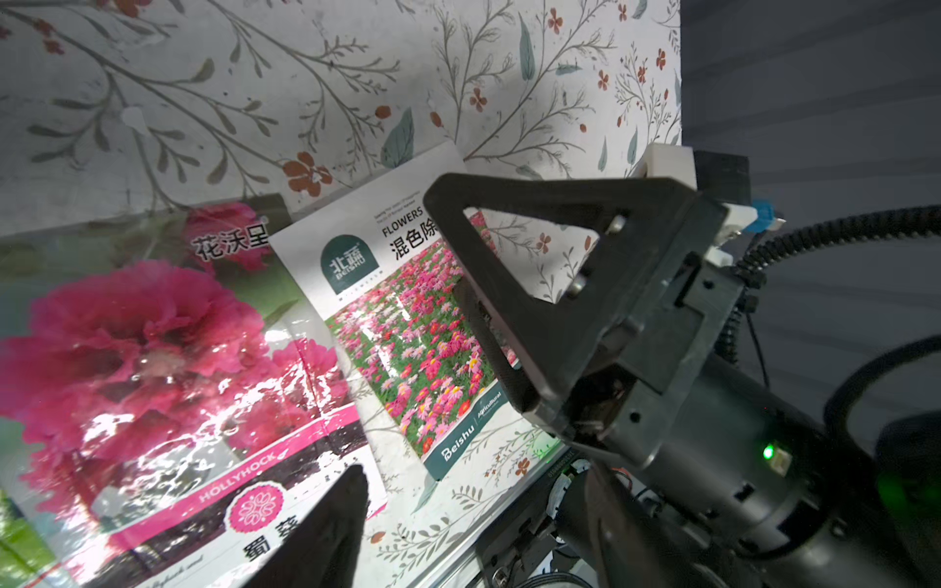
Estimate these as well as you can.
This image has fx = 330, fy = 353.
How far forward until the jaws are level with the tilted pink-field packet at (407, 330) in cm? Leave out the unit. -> 10.0
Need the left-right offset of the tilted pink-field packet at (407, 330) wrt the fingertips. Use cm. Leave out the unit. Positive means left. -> 3.7
